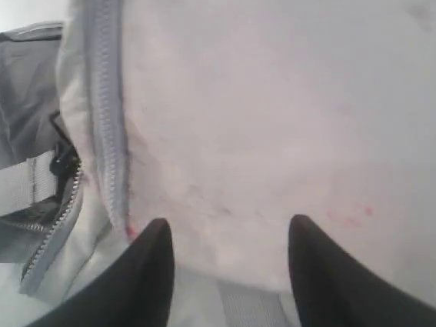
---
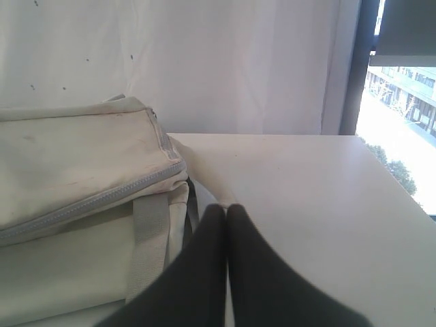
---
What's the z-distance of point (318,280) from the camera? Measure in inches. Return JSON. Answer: {"value_in": 14.7}
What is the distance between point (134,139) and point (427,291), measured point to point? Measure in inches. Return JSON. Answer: {"value_in": 15.8}
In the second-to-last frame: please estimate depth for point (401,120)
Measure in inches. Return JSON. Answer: {"value_in": 8.3}
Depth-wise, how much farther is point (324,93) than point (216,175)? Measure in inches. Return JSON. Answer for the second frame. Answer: {"value_in": 8.8}
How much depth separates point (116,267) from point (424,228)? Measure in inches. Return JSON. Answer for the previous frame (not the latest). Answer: {"value_in": 4.3}
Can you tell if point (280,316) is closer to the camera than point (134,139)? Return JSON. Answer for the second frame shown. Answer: {"value": true}
